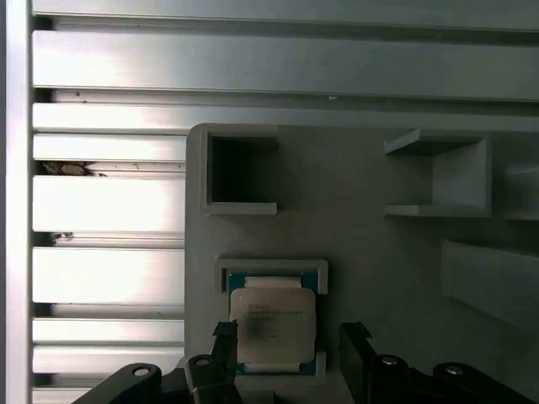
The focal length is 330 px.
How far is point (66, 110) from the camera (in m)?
0.183
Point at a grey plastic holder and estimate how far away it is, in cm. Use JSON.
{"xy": [461, 155], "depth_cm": 15.7}
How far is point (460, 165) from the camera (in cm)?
15.8
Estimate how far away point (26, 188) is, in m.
0.183
